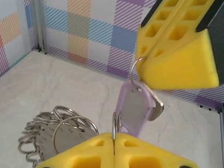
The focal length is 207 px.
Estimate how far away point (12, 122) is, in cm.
54.9
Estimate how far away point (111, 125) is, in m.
0.579
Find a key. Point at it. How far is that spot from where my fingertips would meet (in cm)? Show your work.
Where the fingertips would meet: pixel (114, 144), depth: about 9.3 cm
Key: pixel (132, 107), depth: about 12.1 cm
Forward = object depth - fingertip depth = 12.1 - 9.3 = 2.8 cm
Right of the fingertips: about 1.1 cm
Down from the fingertips: about -1.2 cm
Distance = sqrt(forward^2 + right^2 + down^2) = sqrt(2.8^2 + 1.1^2 + (-1.2)^2) = 3.2 cm
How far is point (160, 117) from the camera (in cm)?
62.4
